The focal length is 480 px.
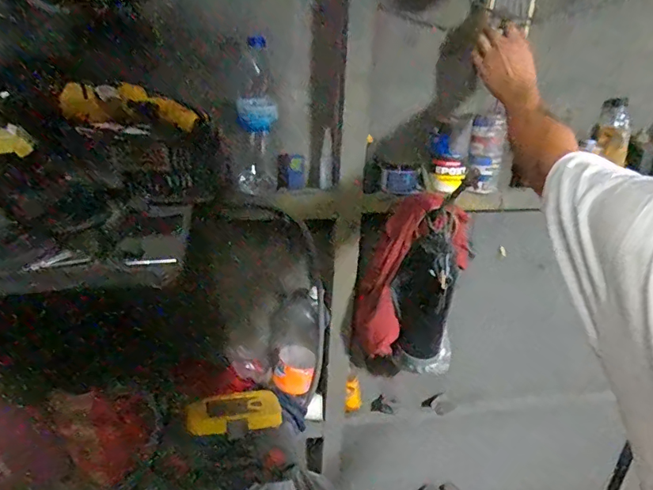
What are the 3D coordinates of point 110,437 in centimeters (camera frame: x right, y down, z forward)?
(-40.1, 35.7, 86.6)

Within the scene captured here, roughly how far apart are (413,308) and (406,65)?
1.465 ft

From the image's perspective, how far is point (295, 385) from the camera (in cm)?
101.9

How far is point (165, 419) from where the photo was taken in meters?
0.89

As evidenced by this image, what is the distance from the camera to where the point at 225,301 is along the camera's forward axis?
94.4cm

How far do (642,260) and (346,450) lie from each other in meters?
0.93

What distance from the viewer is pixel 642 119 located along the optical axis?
3.194 ft

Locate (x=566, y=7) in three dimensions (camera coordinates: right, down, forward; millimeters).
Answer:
(409, -405, 844)

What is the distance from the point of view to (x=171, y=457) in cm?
89.0

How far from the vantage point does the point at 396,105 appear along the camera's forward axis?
2.906 feet

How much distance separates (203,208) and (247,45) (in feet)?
0.89

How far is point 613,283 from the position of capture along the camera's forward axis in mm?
432

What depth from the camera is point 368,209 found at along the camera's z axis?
93.3cm

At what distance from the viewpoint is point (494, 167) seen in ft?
2.99

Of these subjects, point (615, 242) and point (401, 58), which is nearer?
point (615, 242)

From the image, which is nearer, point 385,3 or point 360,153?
point 385,3

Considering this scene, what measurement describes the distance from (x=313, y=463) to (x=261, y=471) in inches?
9.95

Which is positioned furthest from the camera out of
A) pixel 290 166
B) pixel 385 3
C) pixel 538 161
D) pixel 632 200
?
pixel 290 166

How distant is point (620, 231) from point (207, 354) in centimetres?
77.9

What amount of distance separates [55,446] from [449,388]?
860mm

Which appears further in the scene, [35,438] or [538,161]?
[35,438]

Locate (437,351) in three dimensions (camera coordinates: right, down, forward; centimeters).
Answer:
(22.6, 21.7, 97.9)

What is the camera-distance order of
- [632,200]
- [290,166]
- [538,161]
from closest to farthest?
1. [632,200]
2. [538,161]
3. [290,166]
